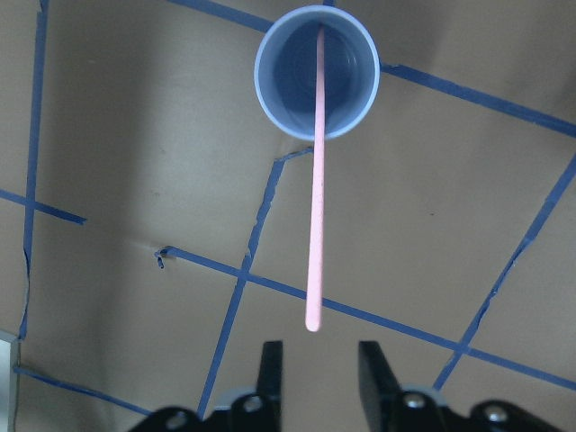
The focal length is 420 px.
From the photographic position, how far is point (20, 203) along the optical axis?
44.5 cm

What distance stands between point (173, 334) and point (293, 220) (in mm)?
208

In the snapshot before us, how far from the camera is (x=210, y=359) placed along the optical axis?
495mm

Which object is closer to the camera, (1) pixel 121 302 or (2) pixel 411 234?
(2) pixel 411 234

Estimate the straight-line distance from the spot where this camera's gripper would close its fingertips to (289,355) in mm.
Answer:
336

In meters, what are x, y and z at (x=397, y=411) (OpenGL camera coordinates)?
(0.027, -0.052, -0.109)

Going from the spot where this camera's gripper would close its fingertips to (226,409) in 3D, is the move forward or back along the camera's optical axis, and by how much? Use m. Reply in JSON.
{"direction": "back", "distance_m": 0.044}

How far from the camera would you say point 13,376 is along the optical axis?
0.54 metres

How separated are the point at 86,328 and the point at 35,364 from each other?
10.5cm

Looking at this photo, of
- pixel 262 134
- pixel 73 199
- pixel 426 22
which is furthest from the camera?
pixel 73 199

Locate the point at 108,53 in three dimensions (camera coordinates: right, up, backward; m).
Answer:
(-0.166, 0.144, -0.373)

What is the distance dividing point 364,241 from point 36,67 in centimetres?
35.3

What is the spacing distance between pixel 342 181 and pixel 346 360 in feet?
0.70

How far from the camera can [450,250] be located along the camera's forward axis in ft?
1.33

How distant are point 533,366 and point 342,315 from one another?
21.2 cm

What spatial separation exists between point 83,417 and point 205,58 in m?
0.50

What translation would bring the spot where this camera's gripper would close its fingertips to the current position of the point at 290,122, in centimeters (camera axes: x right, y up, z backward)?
(-1.3, 12.2, -12.5)

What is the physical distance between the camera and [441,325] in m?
0.44

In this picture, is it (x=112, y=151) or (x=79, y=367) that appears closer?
(x=112, y=151)

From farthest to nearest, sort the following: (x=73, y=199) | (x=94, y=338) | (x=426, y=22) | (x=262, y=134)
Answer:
(x=94, y=338) → (x=73, y=199) → (x=262, y=134) → (x=426, y=22)

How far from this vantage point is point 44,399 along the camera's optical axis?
1.821 ft

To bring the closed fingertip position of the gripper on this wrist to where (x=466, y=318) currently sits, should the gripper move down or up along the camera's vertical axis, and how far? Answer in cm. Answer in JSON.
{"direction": "down", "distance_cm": 4.9}

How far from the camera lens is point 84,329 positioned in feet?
1.64

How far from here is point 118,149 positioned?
16.04 inches

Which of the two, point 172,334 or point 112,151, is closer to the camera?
point 112,151

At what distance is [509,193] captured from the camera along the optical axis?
37.8 centimetres

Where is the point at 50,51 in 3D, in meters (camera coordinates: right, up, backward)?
(-0.222, 0.148, -0.379)
